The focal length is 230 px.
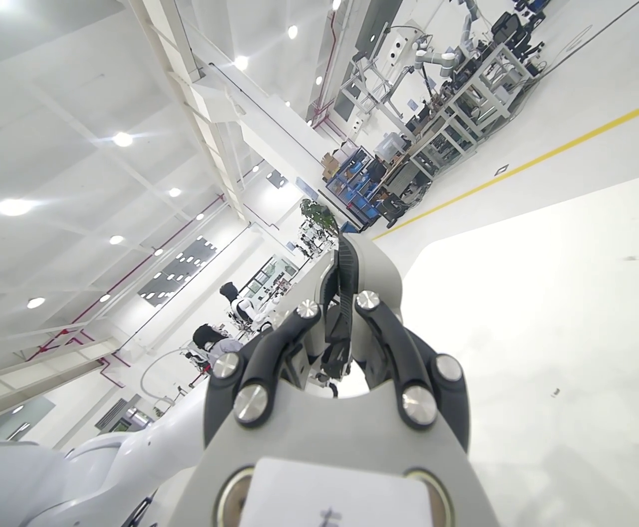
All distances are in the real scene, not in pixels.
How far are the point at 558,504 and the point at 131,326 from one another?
8.348 meters

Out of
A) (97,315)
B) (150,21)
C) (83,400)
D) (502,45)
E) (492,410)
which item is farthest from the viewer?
(97,315)

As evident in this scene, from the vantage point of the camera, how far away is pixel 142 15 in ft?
8.788

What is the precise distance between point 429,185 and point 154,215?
637.0cm

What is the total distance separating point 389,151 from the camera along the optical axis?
4305 millimetres

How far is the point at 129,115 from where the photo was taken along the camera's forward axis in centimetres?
362.7

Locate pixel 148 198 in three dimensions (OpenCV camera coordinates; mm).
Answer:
(-4285, -1084, 5002)

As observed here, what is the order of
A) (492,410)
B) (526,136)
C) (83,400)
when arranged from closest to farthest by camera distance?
(492,410), (526,136), (83,400)

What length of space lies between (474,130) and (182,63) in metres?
4.423

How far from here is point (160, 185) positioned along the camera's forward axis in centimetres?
500.6

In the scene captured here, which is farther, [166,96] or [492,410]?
[166,96]

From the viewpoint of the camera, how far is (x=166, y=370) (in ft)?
17.699

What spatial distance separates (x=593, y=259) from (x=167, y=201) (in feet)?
22.502

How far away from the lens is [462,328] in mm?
428

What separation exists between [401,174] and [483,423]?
4334mm

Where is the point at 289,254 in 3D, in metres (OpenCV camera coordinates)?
(-1.477, 0.232, 6.760)

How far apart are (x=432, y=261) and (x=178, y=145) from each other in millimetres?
5839

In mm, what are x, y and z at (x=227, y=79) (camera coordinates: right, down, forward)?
(-1914, -2895, 3846)

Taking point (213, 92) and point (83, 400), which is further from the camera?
point (83, 400)

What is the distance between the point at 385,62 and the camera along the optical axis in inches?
175.91

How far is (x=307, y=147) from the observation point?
442.5 centimetres

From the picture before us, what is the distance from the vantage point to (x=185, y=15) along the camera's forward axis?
10.046ft

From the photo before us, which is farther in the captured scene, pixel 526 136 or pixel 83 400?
pixel 83 400
